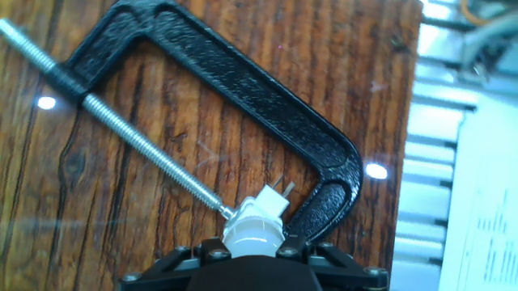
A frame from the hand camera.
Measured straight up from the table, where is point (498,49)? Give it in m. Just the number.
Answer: 0.016
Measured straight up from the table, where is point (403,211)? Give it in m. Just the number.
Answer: 0.000
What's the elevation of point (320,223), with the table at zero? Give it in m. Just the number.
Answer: 0.016
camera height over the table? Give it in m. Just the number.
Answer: 0.358
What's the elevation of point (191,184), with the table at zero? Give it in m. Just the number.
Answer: 0.020
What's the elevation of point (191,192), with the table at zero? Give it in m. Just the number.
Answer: 0.017
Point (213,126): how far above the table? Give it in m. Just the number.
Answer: 0.000
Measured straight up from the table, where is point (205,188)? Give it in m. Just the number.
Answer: 0.017
